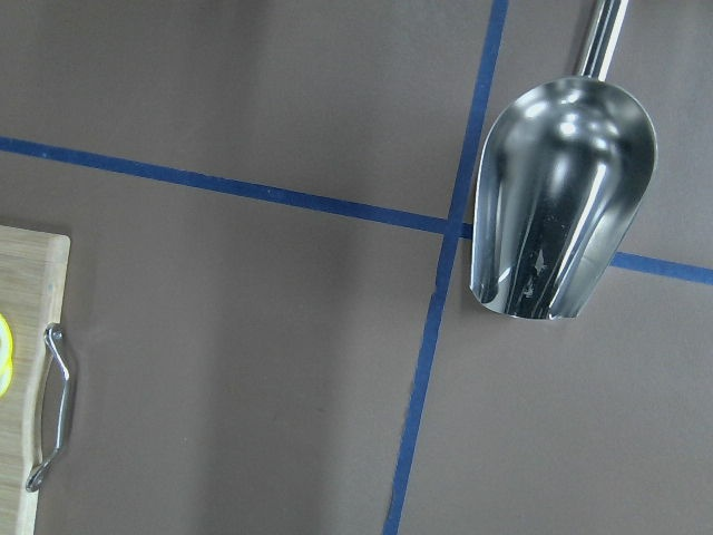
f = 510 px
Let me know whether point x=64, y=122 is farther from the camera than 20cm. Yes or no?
Yes
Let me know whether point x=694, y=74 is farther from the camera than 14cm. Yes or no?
Yes
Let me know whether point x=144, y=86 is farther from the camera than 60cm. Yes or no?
No
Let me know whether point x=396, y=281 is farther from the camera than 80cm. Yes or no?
No
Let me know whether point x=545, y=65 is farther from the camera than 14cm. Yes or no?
Yes
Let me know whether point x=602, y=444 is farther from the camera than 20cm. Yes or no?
Yes
